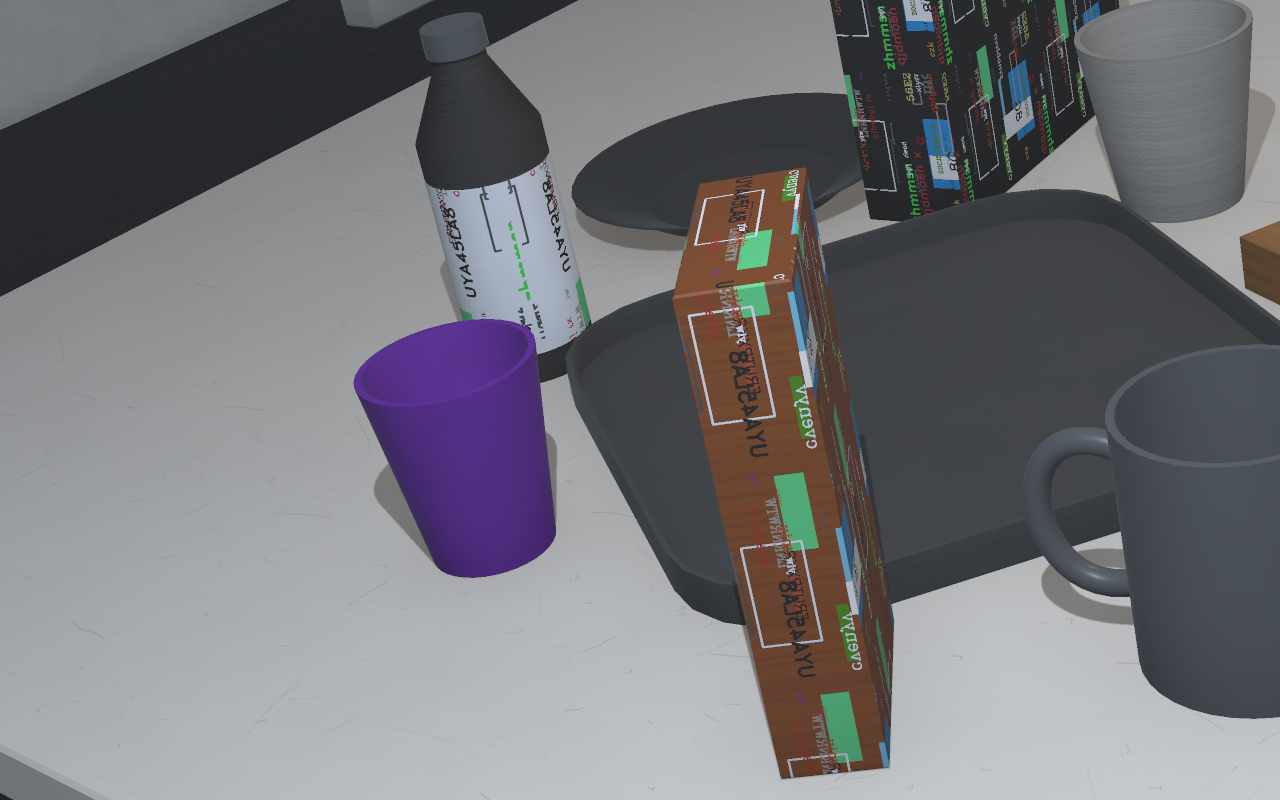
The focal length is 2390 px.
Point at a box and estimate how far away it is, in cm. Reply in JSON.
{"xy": [788, 470], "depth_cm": 76.7}
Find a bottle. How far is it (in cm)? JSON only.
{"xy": [497, 194], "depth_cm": 110.9}
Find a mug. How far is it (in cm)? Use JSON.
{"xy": [1188, 523], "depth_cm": 77.2}
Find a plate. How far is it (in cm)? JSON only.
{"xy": [719, 149], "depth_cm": 136.3}
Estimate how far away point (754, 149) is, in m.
1.358
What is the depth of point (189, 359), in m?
1.271
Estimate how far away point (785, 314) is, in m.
0.742
